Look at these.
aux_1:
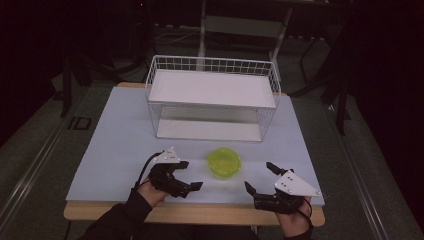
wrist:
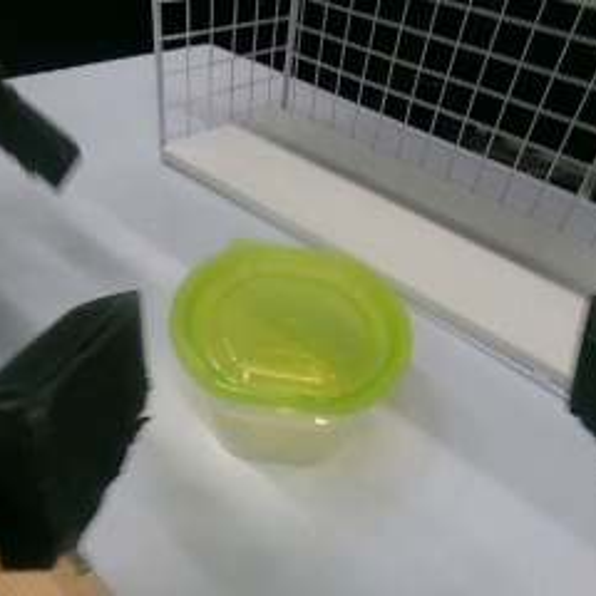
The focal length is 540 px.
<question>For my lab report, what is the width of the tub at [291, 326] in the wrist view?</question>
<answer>About 9.4 centimetres.</answer>
